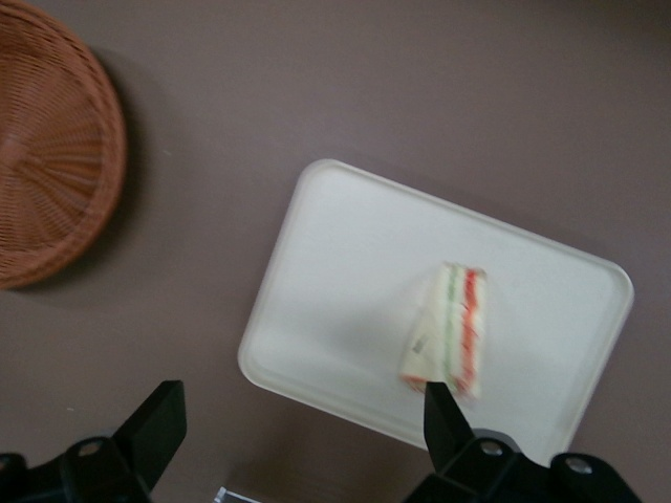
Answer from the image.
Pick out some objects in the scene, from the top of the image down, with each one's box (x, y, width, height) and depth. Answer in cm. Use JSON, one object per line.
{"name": "brown wicker basket", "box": [0, 0, 126, 288], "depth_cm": 44.3}
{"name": "white plastic tray", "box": [239, 160, 394, 304], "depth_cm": 44.7}
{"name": "wrapped sandwich", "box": [401, 263, 84, 135], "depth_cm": 44.4}

